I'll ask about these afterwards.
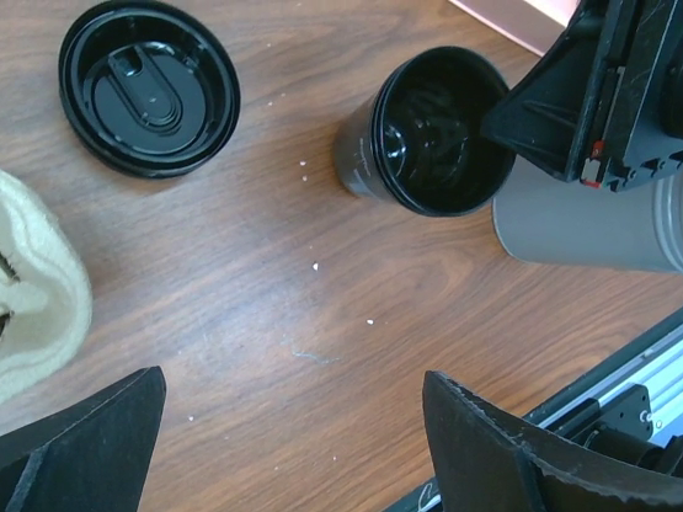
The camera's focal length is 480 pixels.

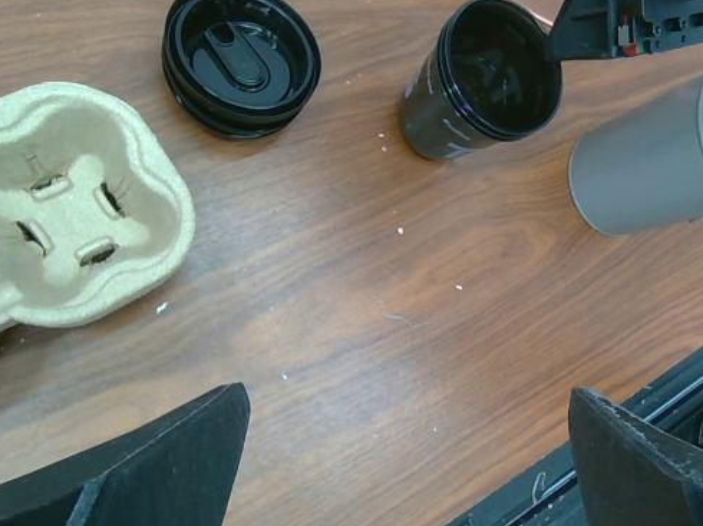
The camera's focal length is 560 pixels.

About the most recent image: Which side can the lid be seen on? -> left
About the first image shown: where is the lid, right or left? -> left
